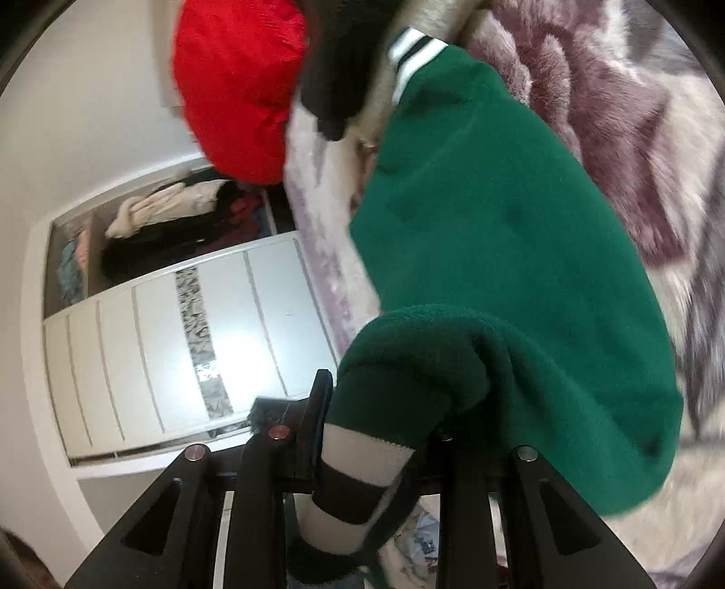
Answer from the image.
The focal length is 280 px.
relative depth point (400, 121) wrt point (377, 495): 18.0 centimetres.
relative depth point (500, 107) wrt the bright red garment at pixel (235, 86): -42.9 centimetres.
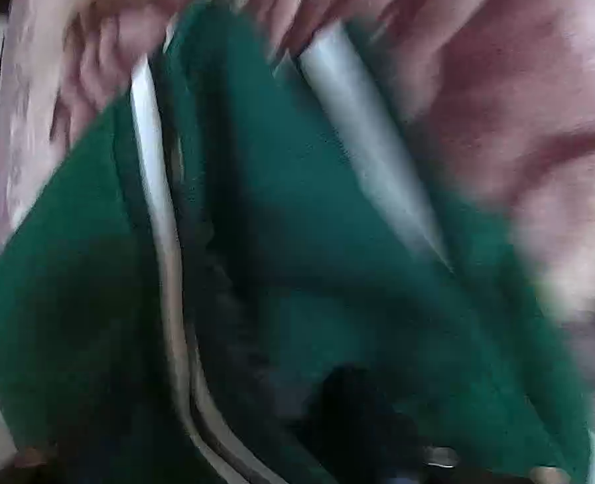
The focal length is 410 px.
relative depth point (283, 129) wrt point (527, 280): 2.5 centimetres.
